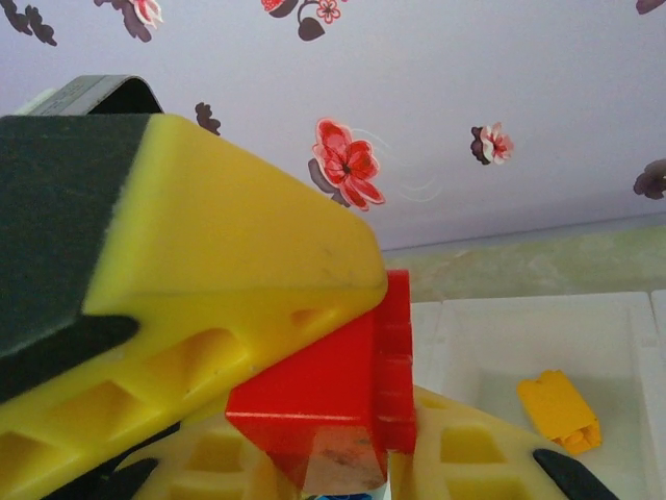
The spot at pixel 113,363 lies at roughly 1.7 inches from the camera.
Comparing the spot at pixel 509,143 and the spot at pixel 144,413, the more distant object is the spot at pixel 509,143.
The picture puts the spot at pixel 24,24 at a depth of 18.2 inches.
